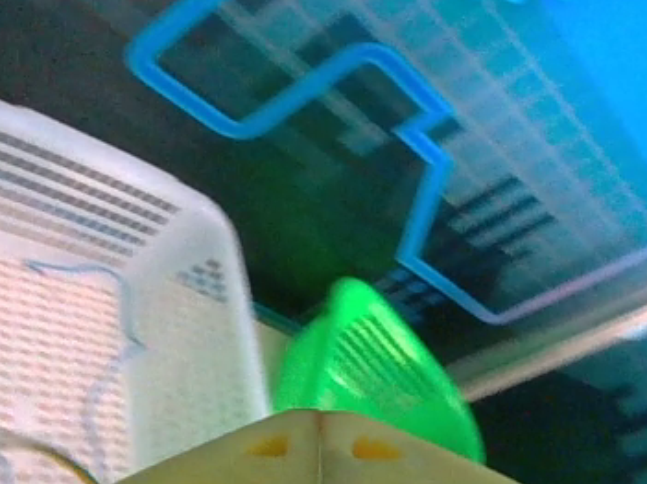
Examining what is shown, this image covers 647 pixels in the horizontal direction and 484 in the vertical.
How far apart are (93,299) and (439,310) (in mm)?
444

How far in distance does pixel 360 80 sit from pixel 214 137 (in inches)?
5.04

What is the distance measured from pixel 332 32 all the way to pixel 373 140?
0.411ft

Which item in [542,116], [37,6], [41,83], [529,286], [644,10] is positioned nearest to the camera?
[37,6]

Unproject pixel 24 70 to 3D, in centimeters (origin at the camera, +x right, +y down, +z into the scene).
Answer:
(-21.5, -12.3, 50.3)

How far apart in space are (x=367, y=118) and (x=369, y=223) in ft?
0.474

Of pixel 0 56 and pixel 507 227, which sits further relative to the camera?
pixel 507 227

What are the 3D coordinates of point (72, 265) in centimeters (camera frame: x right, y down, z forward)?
(-19.8, 1.8, 56.6)

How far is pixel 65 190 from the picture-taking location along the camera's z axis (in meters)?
0.516

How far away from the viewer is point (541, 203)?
28.63 inches

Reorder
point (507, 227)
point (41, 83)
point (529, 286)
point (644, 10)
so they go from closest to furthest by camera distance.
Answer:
1. point (41, 83)
2. point (644, 10)
3. point (507, 227)
4. point (529, 286)

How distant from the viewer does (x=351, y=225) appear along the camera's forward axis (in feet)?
2.338

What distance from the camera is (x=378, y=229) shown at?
725mm

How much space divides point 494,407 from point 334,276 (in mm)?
345

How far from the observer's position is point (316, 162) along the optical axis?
63.0 cm

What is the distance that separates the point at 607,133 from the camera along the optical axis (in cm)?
65.6

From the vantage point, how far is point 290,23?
508 millimetres

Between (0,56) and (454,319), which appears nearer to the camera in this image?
(0,56)

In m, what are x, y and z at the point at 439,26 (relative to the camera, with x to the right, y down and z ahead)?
(0.087, -0.163, 0.531)

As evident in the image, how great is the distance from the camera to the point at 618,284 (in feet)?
2.887

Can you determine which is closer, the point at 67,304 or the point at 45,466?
the point at 45,466

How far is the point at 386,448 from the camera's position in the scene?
0.266 ft

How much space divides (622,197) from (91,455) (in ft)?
1.831
